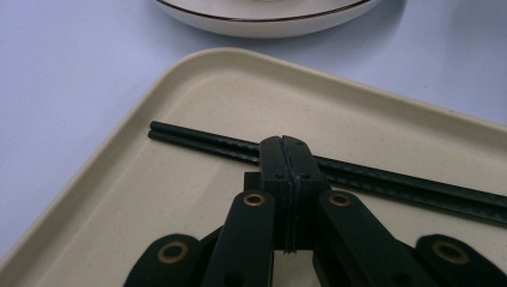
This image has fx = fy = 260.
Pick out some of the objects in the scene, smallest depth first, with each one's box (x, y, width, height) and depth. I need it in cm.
black chopstick: [148, 122, 359, 103], 9.9 cm
beige plastic tray: [0, 49, 507, 238], 11.2 cm

